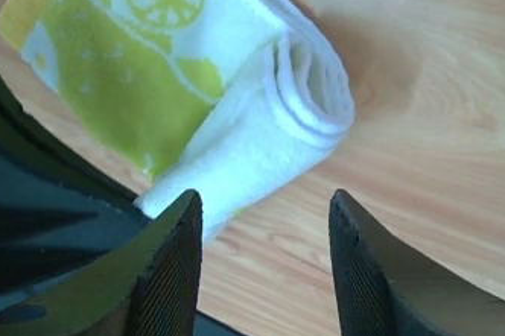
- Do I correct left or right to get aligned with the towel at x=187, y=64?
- Left.
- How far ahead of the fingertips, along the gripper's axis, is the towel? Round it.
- Roughly 0.11m.
